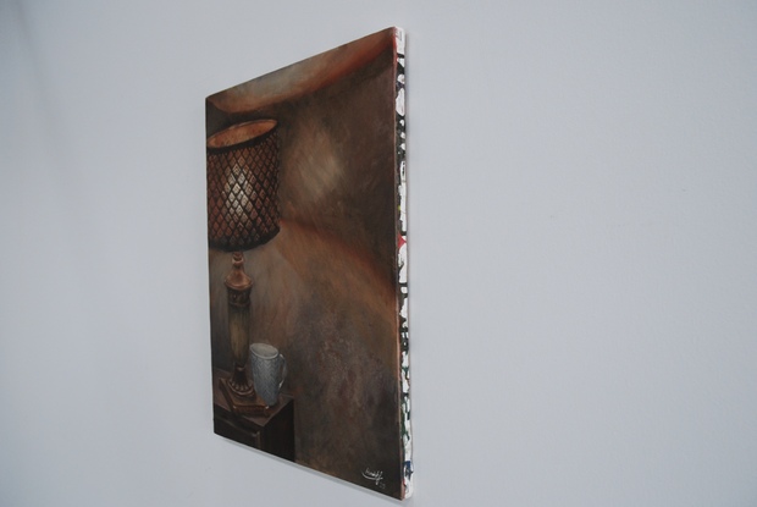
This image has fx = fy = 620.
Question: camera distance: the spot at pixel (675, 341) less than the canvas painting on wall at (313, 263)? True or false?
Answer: true

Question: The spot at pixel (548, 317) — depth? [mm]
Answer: 722

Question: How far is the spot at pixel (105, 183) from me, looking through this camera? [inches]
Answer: 53

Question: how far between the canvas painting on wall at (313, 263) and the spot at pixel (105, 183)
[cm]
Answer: 68

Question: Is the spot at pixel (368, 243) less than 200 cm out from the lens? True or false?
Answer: true

